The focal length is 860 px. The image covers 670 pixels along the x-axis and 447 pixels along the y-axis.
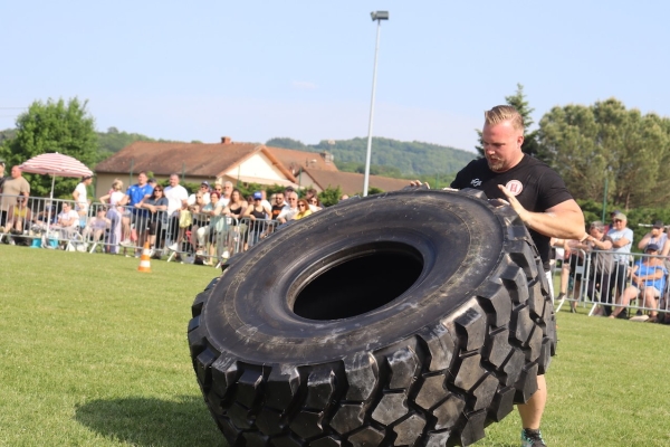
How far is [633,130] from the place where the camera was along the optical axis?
64.1 m

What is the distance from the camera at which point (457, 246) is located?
4078mm

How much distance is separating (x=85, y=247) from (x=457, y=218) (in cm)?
1711

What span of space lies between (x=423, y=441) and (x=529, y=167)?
1890 mm

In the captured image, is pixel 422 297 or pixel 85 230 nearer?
pixel 422 297

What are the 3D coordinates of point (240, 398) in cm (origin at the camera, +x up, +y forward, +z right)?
(-75, 370, -41)

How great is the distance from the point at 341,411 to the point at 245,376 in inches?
18.6

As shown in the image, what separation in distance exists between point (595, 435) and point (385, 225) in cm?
188

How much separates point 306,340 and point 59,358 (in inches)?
123

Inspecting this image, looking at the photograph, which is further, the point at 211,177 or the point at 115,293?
the point at 211,177

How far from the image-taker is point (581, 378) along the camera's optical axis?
7.40 meters

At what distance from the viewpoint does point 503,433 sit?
508cm

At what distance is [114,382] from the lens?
18.3ft

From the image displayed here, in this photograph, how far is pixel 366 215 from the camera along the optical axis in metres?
4.72

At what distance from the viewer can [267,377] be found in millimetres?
3570

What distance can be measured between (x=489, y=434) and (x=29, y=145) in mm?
73621

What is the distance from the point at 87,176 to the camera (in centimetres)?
2394

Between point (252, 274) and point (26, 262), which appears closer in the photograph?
point (252, 274)

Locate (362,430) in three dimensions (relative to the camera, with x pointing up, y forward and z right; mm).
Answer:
(-834, 3447, 110)

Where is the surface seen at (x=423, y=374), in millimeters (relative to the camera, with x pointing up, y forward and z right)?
(-603, 3410, 354)

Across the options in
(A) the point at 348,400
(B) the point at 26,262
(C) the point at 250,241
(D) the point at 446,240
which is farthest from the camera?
(C) the point at 250,241

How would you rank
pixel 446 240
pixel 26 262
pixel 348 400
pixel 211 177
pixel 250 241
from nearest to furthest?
pixel 348 400 → pixel 446 240 → pixel 26 262 → pixel 250 241 → pixel 211 177

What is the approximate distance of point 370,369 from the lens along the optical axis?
3.40 m
